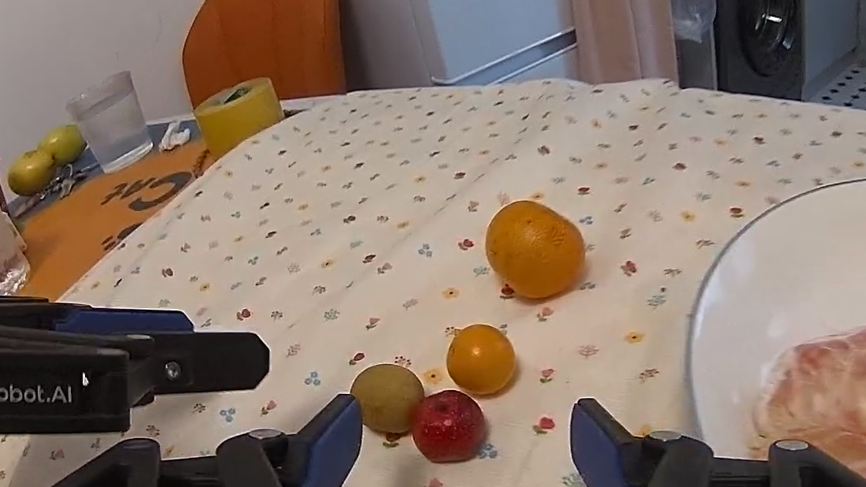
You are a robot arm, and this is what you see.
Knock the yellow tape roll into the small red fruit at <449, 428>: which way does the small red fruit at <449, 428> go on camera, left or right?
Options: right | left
right

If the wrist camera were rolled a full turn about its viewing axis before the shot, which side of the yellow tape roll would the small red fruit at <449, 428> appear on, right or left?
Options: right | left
right

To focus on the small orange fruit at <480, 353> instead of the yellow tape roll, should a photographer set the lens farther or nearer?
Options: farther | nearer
nearer

